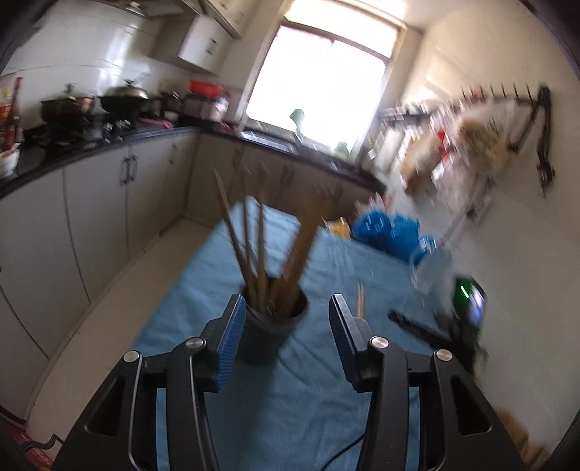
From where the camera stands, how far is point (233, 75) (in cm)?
161.2

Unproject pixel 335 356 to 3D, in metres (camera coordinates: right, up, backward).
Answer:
(0.075, -0.182, -0.317)

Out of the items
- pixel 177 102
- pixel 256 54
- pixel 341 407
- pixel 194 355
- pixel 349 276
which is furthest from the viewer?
pixel 256 54

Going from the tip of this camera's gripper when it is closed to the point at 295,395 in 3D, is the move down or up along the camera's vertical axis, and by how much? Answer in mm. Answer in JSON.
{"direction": "down", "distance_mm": 164}

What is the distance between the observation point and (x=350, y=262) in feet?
1.960

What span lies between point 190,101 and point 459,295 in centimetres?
177.6

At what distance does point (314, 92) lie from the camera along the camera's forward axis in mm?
1749

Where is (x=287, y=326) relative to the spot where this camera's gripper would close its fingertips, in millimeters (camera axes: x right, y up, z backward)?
(-1, -54, -92)

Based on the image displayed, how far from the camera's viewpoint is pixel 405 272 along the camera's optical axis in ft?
2.238

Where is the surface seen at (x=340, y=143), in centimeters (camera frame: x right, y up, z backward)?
(50.1, 93.9, -192.4)

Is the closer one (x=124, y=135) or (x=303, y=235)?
(x=303, y=235)

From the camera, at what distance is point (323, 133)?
76.25 inches

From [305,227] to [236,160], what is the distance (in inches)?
55.70

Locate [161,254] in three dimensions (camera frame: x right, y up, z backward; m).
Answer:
(-0.835, -0.080, -1.299)

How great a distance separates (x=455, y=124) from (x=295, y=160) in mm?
1096

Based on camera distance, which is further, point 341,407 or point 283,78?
point 283,78

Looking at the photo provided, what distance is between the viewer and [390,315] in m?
0.326

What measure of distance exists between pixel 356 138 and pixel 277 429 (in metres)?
2.212

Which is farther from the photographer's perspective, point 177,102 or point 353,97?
point 353,97

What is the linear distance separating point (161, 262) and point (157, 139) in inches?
29.44

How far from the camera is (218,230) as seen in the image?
19.30 inches

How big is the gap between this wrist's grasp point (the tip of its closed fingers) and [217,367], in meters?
0.068

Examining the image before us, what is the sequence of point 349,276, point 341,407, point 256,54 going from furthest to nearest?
1. point 256,54
2. point 349,276
3. point 341,407

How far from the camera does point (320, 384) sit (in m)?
0.267

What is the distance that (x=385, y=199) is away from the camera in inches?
57.44

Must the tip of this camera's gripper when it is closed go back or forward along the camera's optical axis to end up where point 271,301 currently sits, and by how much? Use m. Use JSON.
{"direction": "forward", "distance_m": 0.134}

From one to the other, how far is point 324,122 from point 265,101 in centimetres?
60.1
